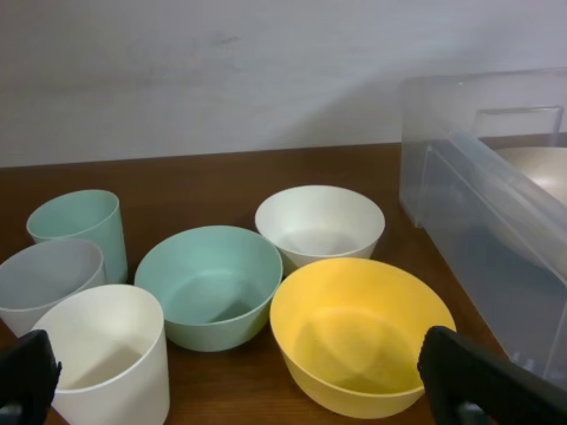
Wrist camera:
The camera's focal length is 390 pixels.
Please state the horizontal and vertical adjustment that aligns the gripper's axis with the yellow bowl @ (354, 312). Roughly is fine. 0.09 m to the right / 0.14 m down
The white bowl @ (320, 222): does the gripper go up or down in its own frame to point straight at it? down
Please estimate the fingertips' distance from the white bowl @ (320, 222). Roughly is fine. 0.33 m
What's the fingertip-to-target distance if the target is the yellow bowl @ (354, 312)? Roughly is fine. 0.24 m
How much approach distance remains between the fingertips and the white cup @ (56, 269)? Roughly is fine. 0.18 m
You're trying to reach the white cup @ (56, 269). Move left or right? left
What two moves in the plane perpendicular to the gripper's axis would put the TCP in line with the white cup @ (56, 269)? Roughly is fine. 0.15 m to the left / 0.10 m down
